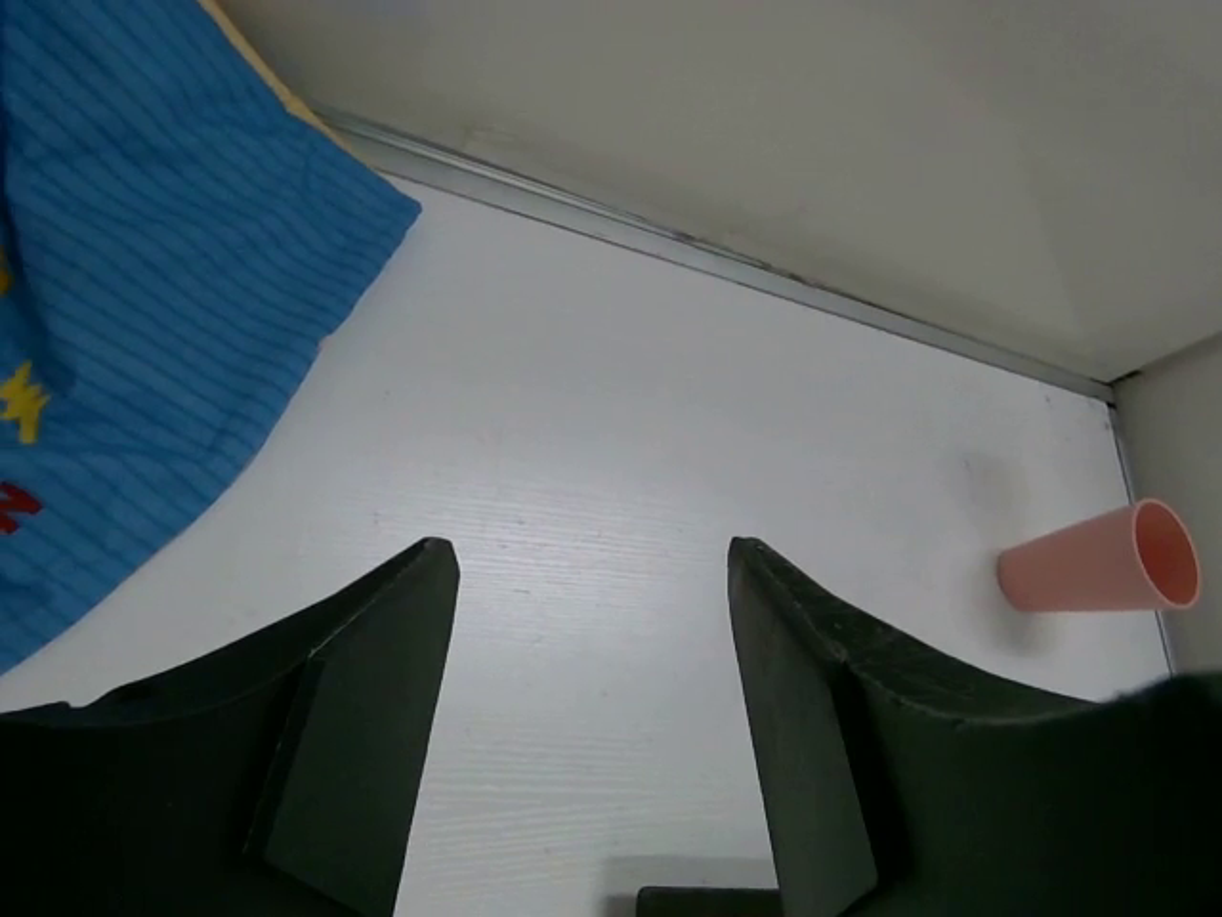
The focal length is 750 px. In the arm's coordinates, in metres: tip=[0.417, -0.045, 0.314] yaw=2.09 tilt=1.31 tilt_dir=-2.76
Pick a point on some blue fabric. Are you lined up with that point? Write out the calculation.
Blue fabric: at (193, 237)
Where the gripper would land if lowered vertically: (349, 689)
Gap right in the image ≈ -0.115 m
Gap up in the image ≈ 0.222 m
Image right, in the arm's axes = (cos(yaw), sin(yaw)) = (cos(2.09), sin(2.09)) = (-0.496, 0.868)
Image up, in the arm's axes = (-sin(yaw), cos(yaw)) = (-0.868, -0.496)
Move = gap right * image right + gap up * image up = -0.115 * (-0.496, 0.868) + 0.222 * (-0.868, -0.496) = (-0.136, -0.210) m
Target = tip + move = (0.417, -0.045) + (-0.136, -0.210) = (0.281, -0.255) m
Length of the move = sqrt((-0.136)^2 + (-0.210)^2) = 0.250 m
Lined up (within 0.02 m)? 0.250 >= 0.02, so no
